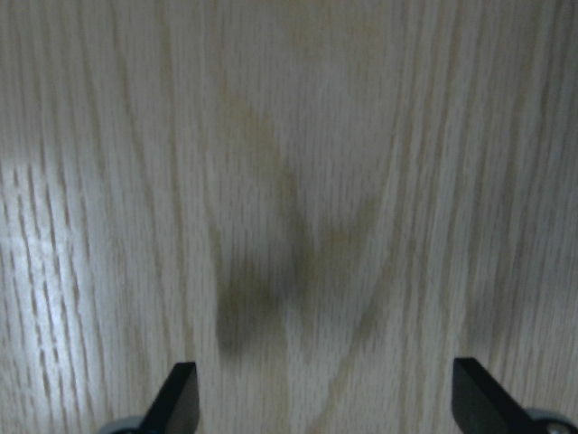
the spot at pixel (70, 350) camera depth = 0.17 m
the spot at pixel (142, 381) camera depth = 0.17 m
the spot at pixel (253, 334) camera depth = 0.17 m
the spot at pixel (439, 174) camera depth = 0.16 m
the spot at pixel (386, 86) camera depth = 0.15 m
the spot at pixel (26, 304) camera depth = 0.16 m
